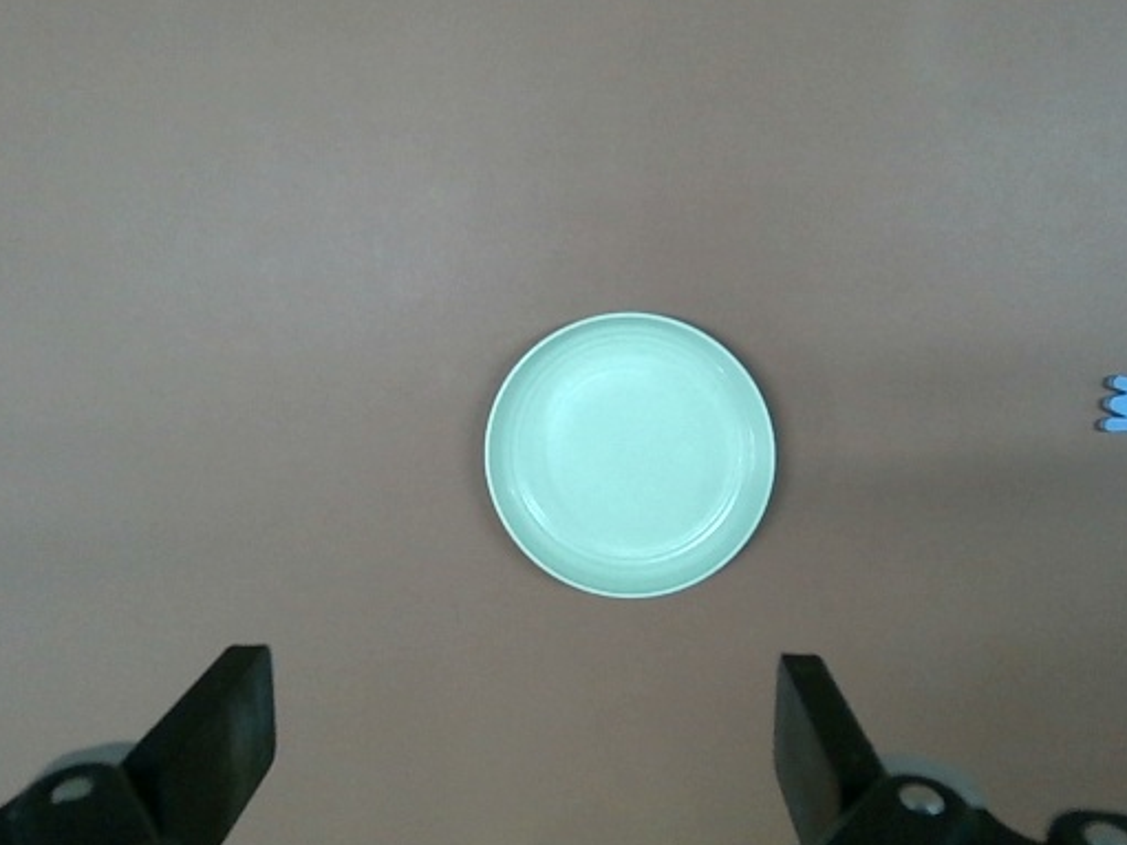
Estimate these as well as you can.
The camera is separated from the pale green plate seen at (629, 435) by 60.6 cm.
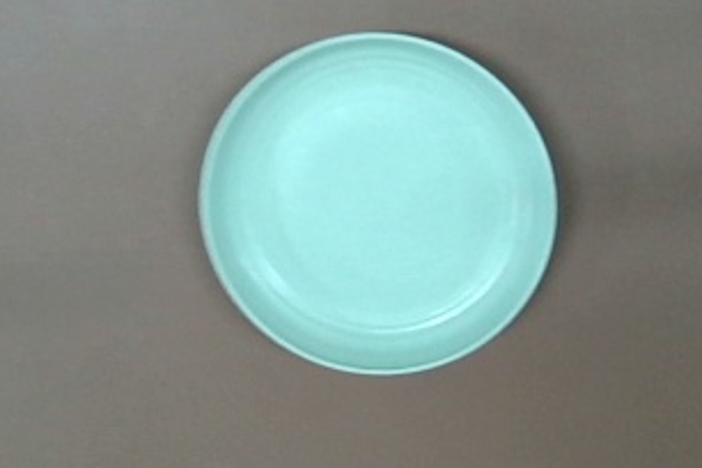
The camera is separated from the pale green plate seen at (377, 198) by 51.9 cm.
